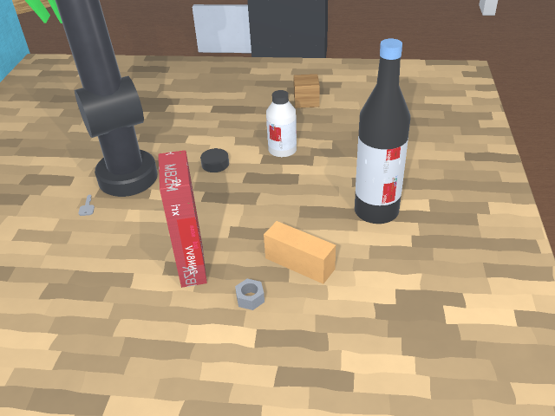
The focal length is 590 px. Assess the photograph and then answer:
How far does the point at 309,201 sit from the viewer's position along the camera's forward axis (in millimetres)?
1026

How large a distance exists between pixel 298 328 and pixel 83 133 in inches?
26.46

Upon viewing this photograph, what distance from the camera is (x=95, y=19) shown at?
0.909 m

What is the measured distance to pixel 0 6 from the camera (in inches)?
55.08

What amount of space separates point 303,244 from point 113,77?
1.351 ft

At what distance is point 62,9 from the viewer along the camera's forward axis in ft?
2.937

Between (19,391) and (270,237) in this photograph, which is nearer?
(19,391)

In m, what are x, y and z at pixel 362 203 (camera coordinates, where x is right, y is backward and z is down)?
(0.140, -0.961, -0.008)

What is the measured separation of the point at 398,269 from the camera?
0.893 metres

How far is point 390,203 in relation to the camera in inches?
37.36

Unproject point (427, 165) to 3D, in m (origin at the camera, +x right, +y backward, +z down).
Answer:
(0.280, -1.091, -0.080)

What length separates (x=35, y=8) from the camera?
4.095ft

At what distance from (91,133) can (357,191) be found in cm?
44.7

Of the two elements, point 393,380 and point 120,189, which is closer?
point 393,380

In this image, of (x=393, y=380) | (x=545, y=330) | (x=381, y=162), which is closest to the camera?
(x=393, y=380)

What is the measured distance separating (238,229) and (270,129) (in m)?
0.225

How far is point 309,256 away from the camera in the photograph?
0.859 m
